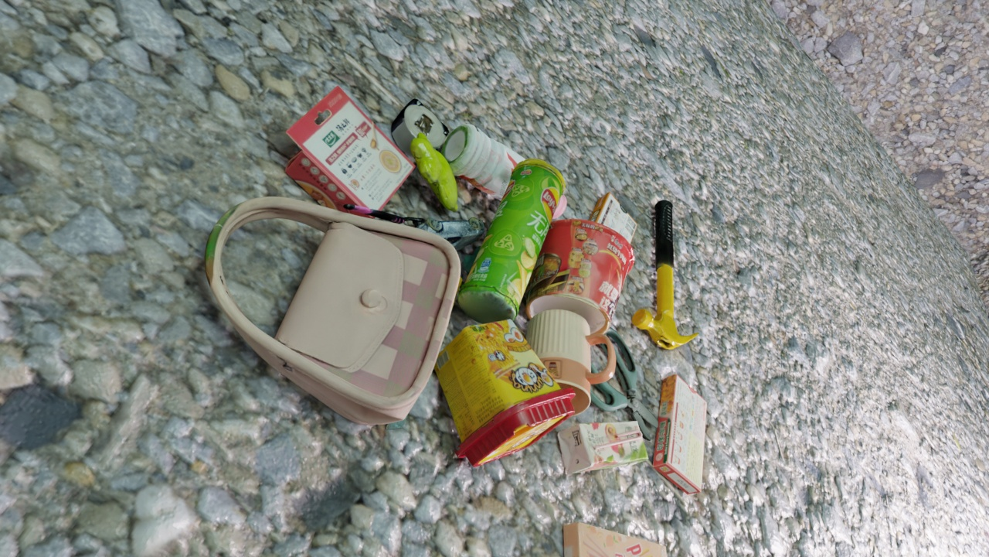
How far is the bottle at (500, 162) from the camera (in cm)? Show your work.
Opposite edges: (445, 138), (562, 213)
Actual size parallel to the image plane ≈ 18.8 cm
Size in pixels = sqrt((562 - 445)^2 + (213 - 138)^2) = 139 px
Focal length ≈ 710 px
Distance from the camera = focal length * actual size / size in pixels = 710 * 18.8 / 139 = 96.0 cm
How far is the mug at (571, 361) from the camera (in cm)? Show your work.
Opposite edges: (532, 318), (590, 404)
Actual size parallel to the image plane ≈ 12.4 cm
Size in pixels = sqrt((590 - 532)^2 + (404 - 318)^2) = 104 px
Distance from the camera = focal length * actual size / size in pixels = 710 * 12.4 / 104 = 84.7 cm
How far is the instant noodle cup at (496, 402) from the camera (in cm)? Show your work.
Opposite edges: (456, 335), (535, 442)
Actual size parallel to the image plane ≈ 14.2 cm
Size in pixels = sqrt((535 - 456)^2 + (442 - 335)^2) = 133 px
Distance from the camera = focal length * actual size / size in pixels = 710 * 14.2 / 133 = 75.8 cm
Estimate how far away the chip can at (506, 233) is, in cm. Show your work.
Opposite edges: (544, 160), (479, 322)
Actual size parallel to the image plane ≈ 20.9 cm
Size in pixels = sqrt((544 - 479)^2 + (322 - 160)^2) = 175 px
Distance from the camera = focal length * actual size / size in pixels = 710 * 20.9 / 175 = 84.8 cm
